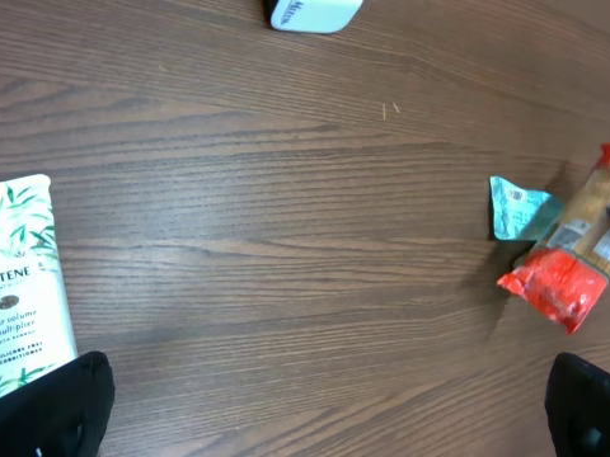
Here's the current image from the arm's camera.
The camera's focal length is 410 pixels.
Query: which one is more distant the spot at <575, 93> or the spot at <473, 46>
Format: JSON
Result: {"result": "spot at <575, 93>"}
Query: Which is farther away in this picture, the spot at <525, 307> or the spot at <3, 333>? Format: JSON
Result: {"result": "spot at <525, 307>"}
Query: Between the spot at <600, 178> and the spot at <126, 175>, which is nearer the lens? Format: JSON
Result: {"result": "spot at <126, 175>"}
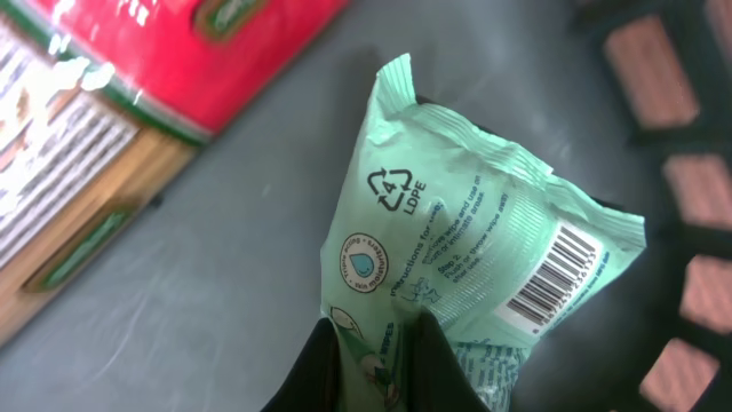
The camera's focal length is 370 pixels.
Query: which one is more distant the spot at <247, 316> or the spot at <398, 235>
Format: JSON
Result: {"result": "spot at <247, 316>"}
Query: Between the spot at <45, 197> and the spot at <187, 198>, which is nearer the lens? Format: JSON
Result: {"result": "spot at <45, 197>"}
